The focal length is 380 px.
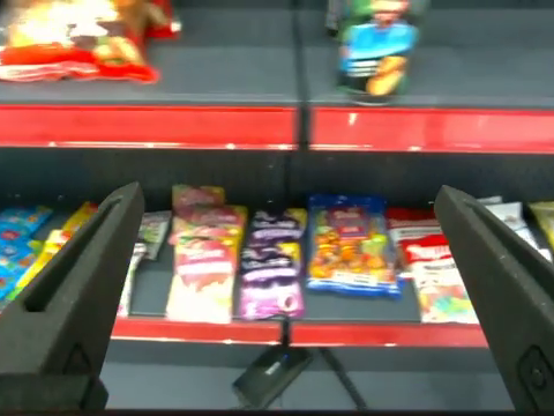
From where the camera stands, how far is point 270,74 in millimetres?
402

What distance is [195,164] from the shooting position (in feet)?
2.508

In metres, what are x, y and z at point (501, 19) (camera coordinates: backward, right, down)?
(-0.520, 0.302, -0.254)

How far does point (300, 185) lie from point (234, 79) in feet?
1.374

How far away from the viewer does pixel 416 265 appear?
2.262 ft

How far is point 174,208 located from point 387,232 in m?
0.439

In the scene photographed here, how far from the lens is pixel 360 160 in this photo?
75.4cm

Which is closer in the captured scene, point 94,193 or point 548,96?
point 548,96

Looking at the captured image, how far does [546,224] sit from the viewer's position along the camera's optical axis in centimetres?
79.9

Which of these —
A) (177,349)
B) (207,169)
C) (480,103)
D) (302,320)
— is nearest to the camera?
(480,103)

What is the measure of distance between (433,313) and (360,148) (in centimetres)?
41.6

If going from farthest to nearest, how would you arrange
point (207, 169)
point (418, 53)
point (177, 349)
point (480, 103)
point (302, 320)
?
point (177, 349) > point (207, 169) > point (302, 320) > point (418, 53) > point (480, 103)

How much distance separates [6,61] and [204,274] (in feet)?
1.367

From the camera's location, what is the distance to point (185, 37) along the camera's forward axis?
0.482 meters

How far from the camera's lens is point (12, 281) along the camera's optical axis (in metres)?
0.659

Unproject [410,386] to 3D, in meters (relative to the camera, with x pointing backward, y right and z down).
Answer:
(-0.946, 0.334, 0.448)

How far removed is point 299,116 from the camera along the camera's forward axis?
35.7 cm

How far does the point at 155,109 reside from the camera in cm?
35.3

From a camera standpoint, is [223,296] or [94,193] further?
[94,193]

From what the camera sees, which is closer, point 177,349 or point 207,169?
point 207,169

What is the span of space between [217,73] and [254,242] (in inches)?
15.60

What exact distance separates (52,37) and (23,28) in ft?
0.113

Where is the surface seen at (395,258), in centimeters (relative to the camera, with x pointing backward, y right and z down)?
(-70.8, 22.0, 9.4)
